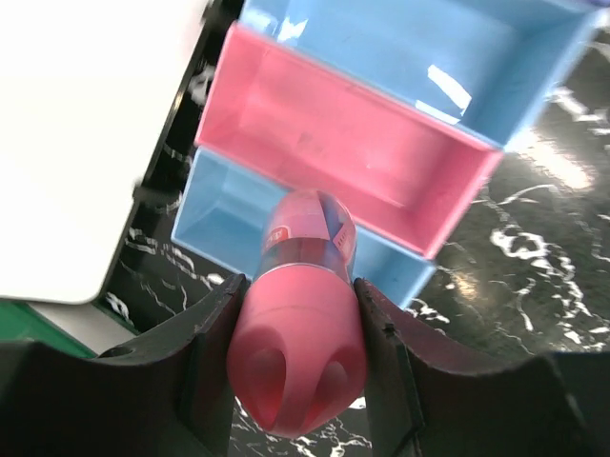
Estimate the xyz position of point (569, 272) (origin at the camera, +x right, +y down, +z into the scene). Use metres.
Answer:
(0.209, 0.033, 0.292)

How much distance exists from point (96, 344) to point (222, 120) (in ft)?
0.79

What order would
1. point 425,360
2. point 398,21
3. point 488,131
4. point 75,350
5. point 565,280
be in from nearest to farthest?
point 425,360 < point 488,131 < point 398,21 < point 565,280 < point 75,350

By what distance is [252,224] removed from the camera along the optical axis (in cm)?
31.3

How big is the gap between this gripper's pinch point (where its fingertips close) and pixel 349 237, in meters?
0.03

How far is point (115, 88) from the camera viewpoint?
0.838ft

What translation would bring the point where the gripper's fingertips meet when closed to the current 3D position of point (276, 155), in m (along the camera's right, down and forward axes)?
(-0.020, -0.076, 0.125)

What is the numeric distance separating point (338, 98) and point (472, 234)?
15.0 centimetres

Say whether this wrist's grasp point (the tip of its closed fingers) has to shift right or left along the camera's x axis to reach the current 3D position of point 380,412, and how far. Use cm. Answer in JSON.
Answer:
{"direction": "right", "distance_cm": 2.2}

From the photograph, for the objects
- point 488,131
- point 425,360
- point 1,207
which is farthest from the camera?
point 1,207

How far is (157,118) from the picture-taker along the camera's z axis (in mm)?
278

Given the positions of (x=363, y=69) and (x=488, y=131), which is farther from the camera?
(x=363, y=69)

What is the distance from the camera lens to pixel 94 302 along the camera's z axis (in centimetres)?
38.7

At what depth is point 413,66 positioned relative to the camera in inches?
10.12

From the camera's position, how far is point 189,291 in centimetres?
36.9

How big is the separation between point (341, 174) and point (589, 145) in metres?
0.18

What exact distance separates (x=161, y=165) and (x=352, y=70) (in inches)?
7.10

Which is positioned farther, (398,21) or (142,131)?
(142,131)

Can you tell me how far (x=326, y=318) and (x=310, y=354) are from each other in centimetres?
1.2

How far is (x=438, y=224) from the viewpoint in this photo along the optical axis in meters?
0.22

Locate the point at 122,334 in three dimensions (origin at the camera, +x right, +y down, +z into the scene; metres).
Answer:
(-0.186, 0.104, 0.374)

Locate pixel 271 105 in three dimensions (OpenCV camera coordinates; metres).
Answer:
(-0.027, -0.098, 0.286)

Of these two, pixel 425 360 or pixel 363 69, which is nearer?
pixel 425 360

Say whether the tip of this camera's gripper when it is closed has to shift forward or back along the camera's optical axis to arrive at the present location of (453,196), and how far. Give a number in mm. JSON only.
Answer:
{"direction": "forward", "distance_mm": 72}

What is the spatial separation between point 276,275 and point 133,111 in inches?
8.36

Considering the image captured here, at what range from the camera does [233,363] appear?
0.11 meters

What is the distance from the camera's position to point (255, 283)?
12.9 centimetres
